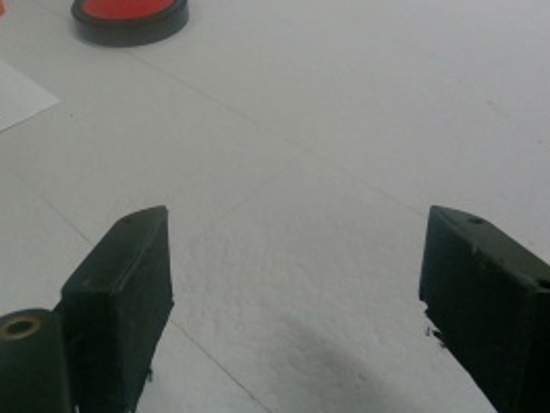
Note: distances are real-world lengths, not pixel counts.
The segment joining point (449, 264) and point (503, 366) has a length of 21 mm.
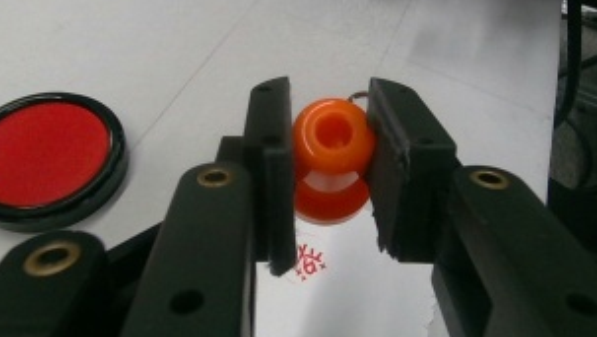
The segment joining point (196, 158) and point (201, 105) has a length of 34 mm.
